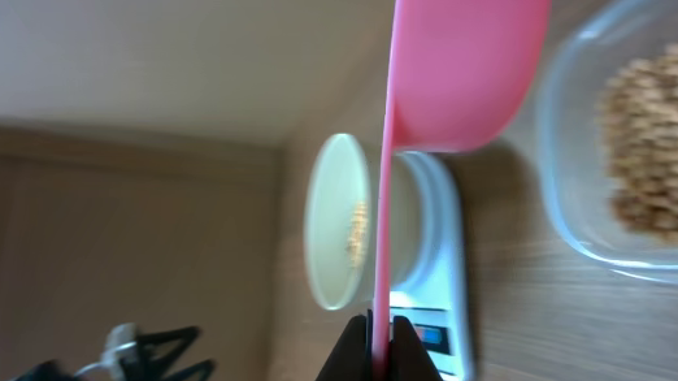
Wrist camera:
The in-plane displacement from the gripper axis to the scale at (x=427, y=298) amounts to 1.6 inches right and 7.5 inches down.
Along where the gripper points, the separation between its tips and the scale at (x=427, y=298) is 9.4 inches.
